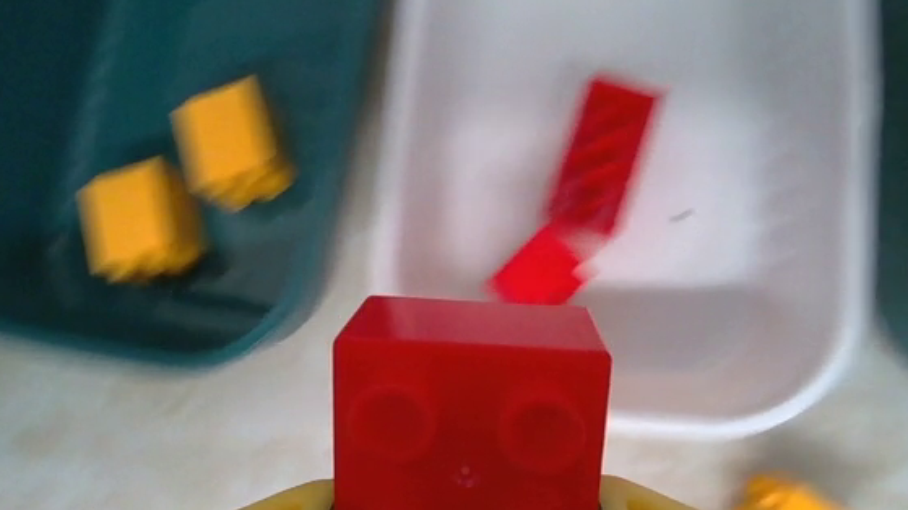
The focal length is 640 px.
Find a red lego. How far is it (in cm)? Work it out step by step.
Pixel: (470, 403)
Endpoints: (335, 453), (599, 471)
Apparent size = √((599 - 335)² + (471 - 453)²) = 265 px
Actual size ≈ 3.1 cm
Depth = focal length × actual size / apparent size = 640 × 3.1 / 265 = 7.5 cm
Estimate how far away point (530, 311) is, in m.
0.089
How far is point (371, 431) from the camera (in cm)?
7.5
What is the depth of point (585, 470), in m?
0.074
